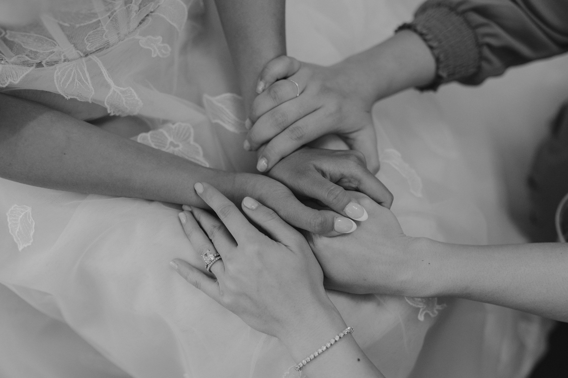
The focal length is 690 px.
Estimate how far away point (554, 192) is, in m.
0.866
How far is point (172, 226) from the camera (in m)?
0.642
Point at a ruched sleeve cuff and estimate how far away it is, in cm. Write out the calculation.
Position in the image: (446, 41)
Endpoints: (426, 3), (466, 76)
Apparent size = √((466 - 426)² + (76 - 3)²) = 83 px
True size ≈ 9.6 cm
Distance = focal length × true size / apparent size = 690 × 9.6 / 83 = 79.8 cm
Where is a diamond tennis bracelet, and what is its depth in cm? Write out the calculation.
Position in the image: (323, 348)
Endpoints: (294, 369), (352, 327)
Apparent size = √((352 - 294)² + (369 - 327)²) = 72 px
True size ≈ 6.1 cm
Distance = focal length × true size / apparent size = 690 × 6.1 / 72 = 58.5 cm
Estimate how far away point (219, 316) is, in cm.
61.6
